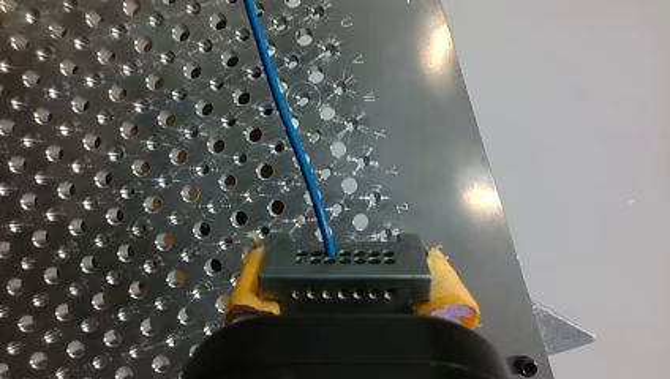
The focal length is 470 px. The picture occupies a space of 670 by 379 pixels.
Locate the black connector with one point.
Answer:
(343,273)

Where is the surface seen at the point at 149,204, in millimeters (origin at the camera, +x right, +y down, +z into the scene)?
(-97, 1, 246)

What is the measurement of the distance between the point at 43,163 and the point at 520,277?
9.92 inches

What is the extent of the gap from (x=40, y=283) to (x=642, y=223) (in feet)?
1.045

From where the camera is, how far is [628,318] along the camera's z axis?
26.1 cm

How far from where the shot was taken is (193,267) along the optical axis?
0.246 m

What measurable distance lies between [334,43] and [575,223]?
160mm

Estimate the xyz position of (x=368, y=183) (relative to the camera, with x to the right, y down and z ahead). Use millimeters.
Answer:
(17, -10, 246)

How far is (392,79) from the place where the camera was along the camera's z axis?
24.5 cm

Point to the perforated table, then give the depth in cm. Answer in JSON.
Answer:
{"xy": [119, 158], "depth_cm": 24.6}

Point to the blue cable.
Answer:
[293,135]

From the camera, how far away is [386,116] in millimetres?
245

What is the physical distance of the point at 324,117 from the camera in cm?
24.6

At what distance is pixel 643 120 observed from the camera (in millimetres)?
254

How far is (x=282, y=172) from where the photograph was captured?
0.245 metres

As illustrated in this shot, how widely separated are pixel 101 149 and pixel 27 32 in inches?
2.81

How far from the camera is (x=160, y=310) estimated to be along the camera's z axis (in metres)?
0.246
